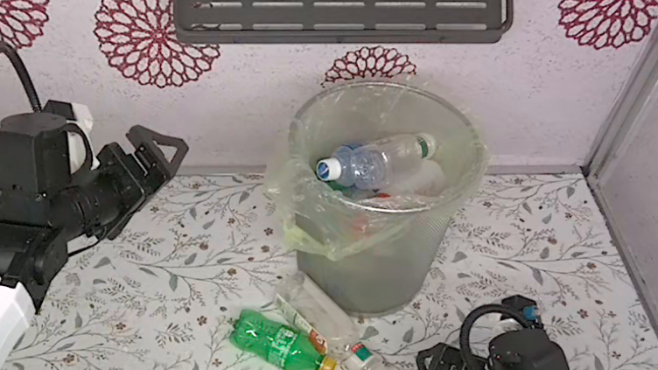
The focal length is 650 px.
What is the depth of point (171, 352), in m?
0.997
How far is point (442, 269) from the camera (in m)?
1.097
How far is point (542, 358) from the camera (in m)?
0.603
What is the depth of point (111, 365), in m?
0.980
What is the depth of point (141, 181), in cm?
65.4
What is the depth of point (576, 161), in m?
1.277
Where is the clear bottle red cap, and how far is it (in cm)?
(418, 180), 93.7 cm
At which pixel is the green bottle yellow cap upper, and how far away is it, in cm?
(290, 348), 93.1 cm
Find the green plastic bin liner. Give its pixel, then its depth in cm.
(319, 216), 85.8 cm
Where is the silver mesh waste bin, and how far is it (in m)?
(382, 254), 0.956 m
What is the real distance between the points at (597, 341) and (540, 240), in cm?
20.4
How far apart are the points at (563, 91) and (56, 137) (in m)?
0.938
